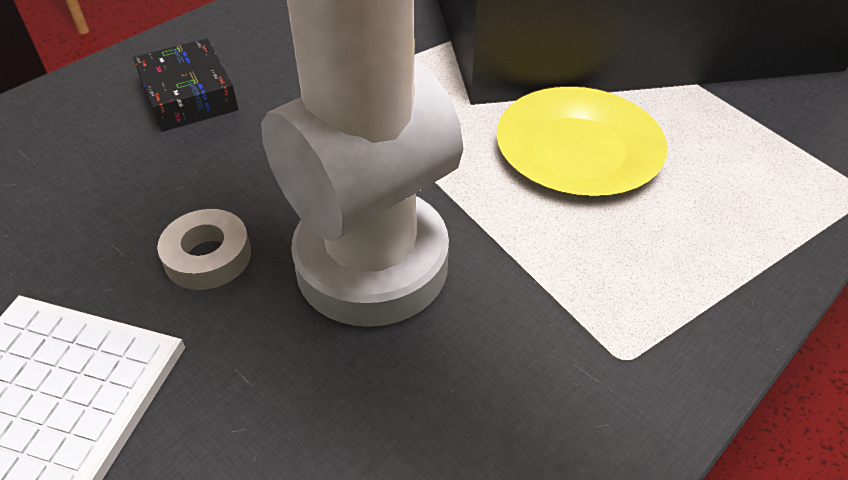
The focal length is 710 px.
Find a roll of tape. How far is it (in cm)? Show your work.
Position in the image: (197, 234)
Edge pixels: (161, 261), (247, 237)
Apparent span = sqrt((247 - 161)^2 + (261 - 237)^2) = 89 px
Physical span: about 6.3 cm
Depth = focal length * physical span / apparent span = 710 * 6.3 / 89 = 50.3 cm
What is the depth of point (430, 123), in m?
0.427
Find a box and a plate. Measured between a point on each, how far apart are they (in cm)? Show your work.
Box: at (186, 84), depth: about 64.9 cm
Plate: at (582, 141), depth: about 63.0 cm
Gap across the image: about 36.1 cm
Depth gap = 64.9 - 63.0 = 1.9 cm
Distance = sqrt(gap across the image^2 + depth gap^2) = sqrt(36.1^2 + 1.9^2) = 36.1 cm
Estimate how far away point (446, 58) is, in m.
0.725
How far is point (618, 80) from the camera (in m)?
0.677
